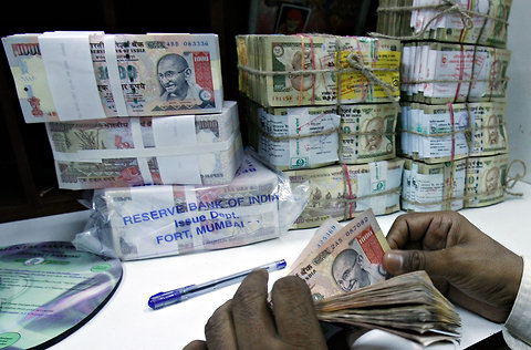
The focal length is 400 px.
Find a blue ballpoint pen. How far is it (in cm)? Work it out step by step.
Location: (206, 287)
Endpoints: (147, 304), (284, 263)
Apparent size = √((284 − 147)² + (304 − 263)²) = 143 px
Real size ≈ 12.5 cm
Depth = focal length × real size ÷ apparent size = 400 × 12.5 ÷ 143 = 35.0 cm
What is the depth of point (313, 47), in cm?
41.7
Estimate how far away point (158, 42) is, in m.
0.361
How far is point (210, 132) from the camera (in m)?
0.387
